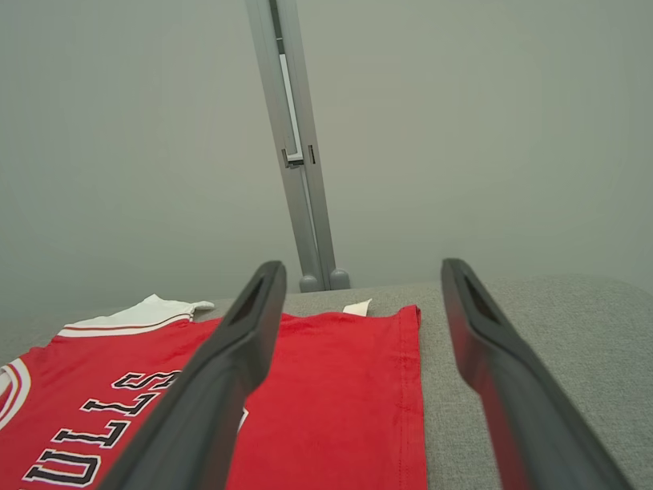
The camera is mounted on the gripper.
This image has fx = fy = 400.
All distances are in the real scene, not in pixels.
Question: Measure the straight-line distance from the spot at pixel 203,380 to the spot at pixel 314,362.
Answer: Roughly 0.298 metres.

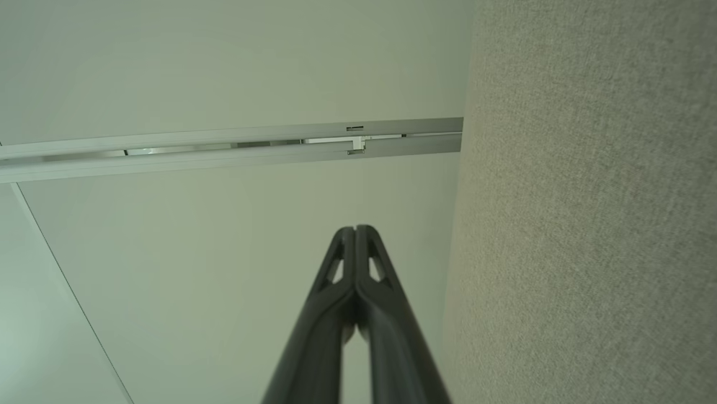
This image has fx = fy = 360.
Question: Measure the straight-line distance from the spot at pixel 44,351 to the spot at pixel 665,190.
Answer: Roughly 1.205 metres.

